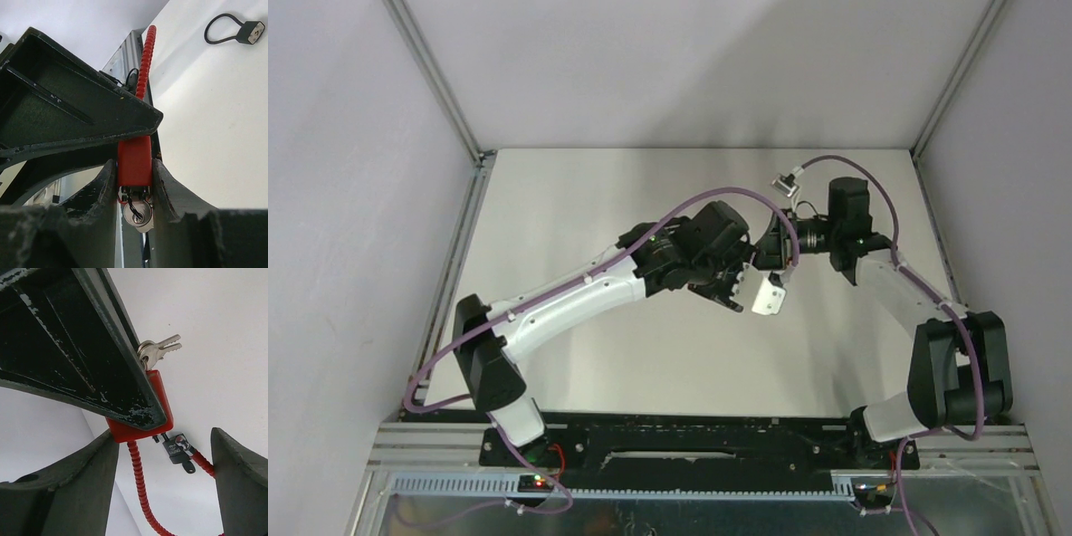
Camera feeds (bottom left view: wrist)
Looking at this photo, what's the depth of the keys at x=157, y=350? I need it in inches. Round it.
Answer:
5 inches
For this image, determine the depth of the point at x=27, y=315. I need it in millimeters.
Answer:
100 millimeters
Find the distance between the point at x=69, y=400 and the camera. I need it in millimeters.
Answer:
114 millimeters
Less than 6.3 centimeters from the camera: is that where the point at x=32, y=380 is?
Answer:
Nope
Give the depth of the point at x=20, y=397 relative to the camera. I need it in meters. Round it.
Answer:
0.59 meters
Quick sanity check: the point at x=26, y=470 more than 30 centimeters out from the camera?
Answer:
Yep
